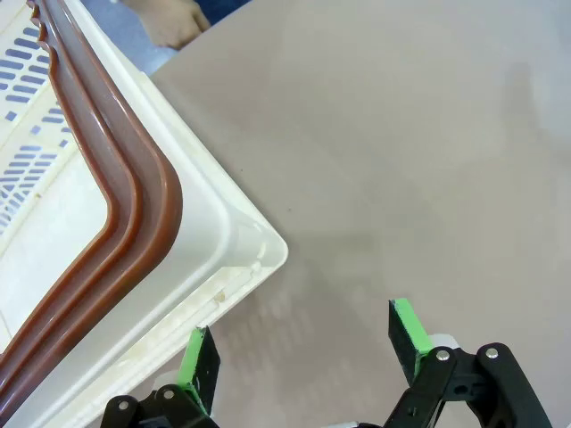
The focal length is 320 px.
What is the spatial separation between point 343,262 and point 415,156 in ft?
0.365

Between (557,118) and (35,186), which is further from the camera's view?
(35,186)

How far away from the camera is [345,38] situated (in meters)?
0.288

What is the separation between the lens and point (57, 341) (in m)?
0.066

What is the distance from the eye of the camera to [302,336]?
255 millimetres

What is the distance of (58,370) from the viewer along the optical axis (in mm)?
87

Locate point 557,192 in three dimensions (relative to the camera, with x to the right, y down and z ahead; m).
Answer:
(0.267, -0.027, 0.238)

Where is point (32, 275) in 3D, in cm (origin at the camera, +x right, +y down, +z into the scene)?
(-30.5, 6.7, 29.9)

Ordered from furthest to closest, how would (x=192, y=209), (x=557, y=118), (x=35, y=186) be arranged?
1. (x=35, y=186)
2. (x=557, y=118)
3. (x=192, y=209)

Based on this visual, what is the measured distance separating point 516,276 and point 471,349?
76 millimetres

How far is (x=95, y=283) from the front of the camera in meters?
0.066

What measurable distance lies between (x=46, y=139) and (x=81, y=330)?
296 mm

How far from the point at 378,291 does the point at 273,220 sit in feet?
0.345

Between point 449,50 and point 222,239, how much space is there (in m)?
0.313

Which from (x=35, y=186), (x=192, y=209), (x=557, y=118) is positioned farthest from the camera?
(x=35, y=186)

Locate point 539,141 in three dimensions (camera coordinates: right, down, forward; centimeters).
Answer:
(25.4, -7.9, 24.7)

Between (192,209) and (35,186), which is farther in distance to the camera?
(35,186)

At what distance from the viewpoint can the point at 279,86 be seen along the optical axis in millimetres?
289

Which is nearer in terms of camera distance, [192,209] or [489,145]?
[192,209]

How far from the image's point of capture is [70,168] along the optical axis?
12.11 inches

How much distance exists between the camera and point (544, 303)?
227 millimetres

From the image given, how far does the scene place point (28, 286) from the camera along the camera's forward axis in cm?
29.8

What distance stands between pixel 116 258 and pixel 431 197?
0.826 feet
